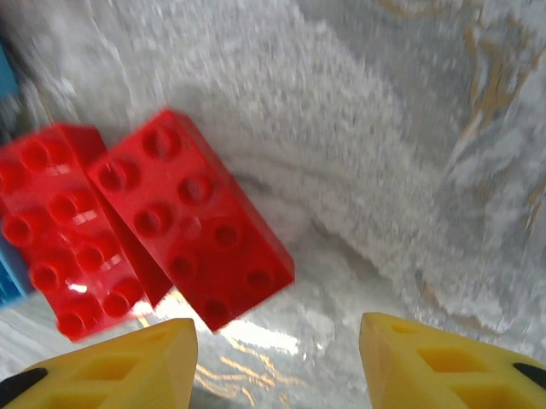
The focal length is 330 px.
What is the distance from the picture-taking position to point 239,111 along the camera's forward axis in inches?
4.39

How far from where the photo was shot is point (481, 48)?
10.5cm

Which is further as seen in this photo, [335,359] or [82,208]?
[335,359]

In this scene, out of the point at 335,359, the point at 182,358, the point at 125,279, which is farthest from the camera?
the point at 335,359

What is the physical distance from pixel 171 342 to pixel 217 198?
0.133 ft

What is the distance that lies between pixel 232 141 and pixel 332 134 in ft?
0.110

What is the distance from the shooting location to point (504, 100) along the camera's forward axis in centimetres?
10.7

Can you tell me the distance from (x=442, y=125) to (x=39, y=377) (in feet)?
0.409

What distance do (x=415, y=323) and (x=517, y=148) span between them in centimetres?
7.2

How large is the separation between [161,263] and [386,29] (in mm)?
102

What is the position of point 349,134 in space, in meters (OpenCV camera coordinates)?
(0.025, -0.024, 0.111)

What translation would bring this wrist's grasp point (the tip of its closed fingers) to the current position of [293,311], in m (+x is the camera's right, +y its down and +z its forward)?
(0.006, 0.004, 0.029)

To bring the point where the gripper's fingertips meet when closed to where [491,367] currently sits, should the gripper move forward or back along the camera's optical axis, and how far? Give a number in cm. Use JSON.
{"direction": "back", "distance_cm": 3.2}

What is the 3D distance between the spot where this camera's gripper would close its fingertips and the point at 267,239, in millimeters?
26

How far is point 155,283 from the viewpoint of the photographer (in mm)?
107

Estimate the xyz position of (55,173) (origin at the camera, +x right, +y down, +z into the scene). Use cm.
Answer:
(-6.4, -0.9, 9.8)

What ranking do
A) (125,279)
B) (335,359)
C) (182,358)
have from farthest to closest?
(335,359)
(125,279)
(182,358)

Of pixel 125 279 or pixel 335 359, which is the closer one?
pixel 125 279

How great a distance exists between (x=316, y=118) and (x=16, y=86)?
100 millimetres

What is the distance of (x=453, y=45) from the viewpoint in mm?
105

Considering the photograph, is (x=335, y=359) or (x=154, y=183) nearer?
(x=154, y=183)

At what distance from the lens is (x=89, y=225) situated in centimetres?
10.0

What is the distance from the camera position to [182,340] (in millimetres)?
81

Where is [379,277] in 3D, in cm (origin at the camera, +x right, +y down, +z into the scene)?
(3.8, 2.6, 11.9)

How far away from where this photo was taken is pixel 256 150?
113 mm

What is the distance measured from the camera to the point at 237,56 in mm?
109

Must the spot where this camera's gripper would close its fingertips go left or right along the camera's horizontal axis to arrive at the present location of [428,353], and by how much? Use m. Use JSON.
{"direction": "right", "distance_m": 0.032}
